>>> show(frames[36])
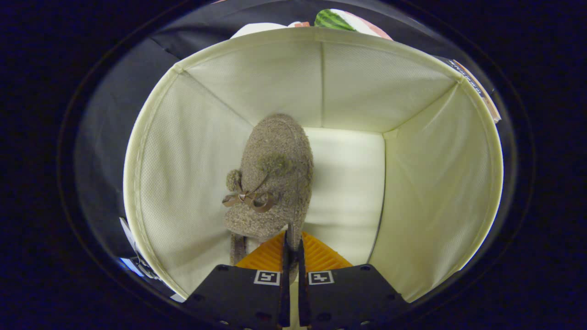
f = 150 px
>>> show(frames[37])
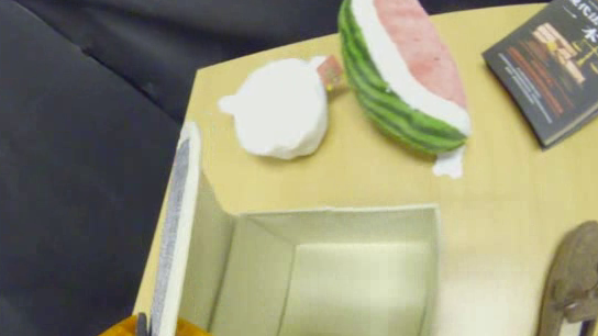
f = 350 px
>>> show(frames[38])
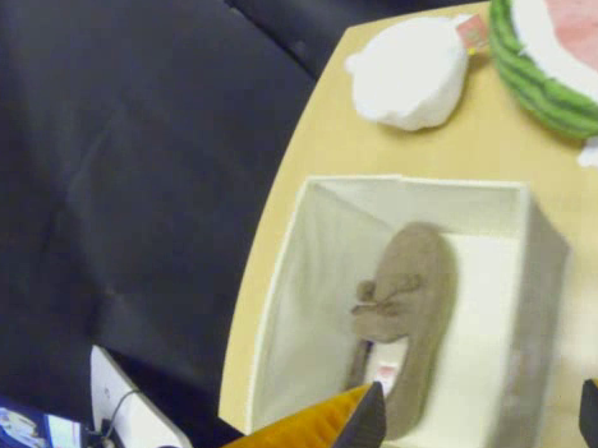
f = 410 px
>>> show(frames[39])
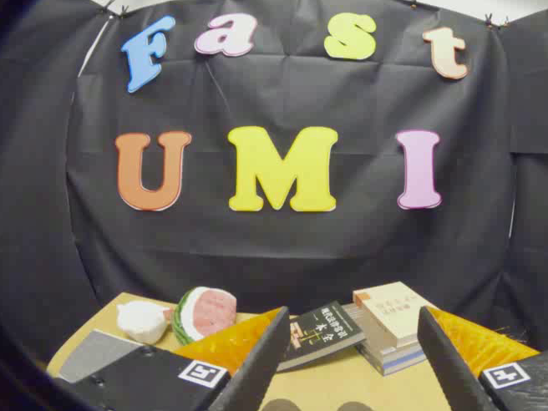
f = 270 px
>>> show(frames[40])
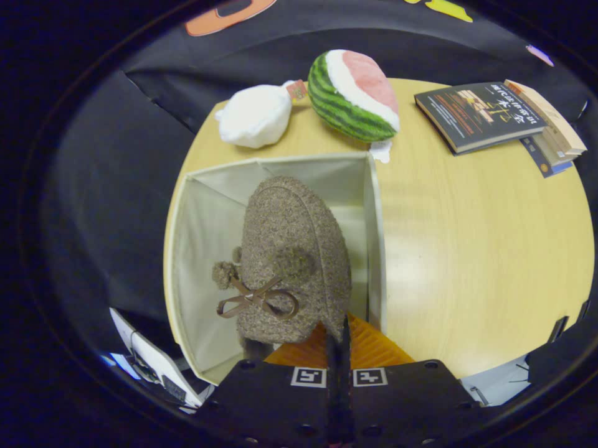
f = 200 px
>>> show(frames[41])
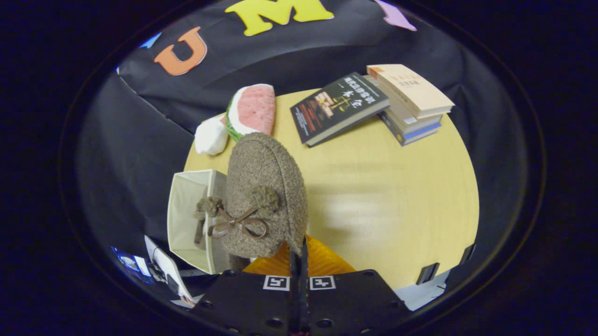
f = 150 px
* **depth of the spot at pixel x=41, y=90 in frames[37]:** 0.680 metres
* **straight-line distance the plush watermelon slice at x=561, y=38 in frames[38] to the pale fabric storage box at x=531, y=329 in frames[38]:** 0.289 metres
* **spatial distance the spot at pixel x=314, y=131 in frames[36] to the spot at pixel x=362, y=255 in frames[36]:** 0.205 metres
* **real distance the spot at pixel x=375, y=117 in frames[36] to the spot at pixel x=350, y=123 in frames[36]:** 0.034 metres
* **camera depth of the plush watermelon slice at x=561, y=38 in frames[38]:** 0.274 metres
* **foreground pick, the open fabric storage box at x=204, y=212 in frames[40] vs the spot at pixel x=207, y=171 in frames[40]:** The spot at pixel x=207, y=171 in frames[40]
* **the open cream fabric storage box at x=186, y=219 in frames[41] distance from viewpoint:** 0.331 metres
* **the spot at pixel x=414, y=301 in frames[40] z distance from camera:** 0.232 metres
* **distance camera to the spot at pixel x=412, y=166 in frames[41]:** 0.319 metres
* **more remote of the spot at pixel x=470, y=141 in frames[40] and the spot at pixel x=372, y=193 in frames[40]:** The spot at pixel x=470, y=141 in frames[40]
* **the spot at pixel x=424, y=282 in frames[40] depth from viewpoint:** 0.235 metres
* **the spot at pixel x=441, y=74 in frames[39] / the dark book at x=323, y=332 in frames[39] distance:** 1.068 metres
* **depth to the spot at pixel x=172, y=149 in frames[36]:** 0.075 metres
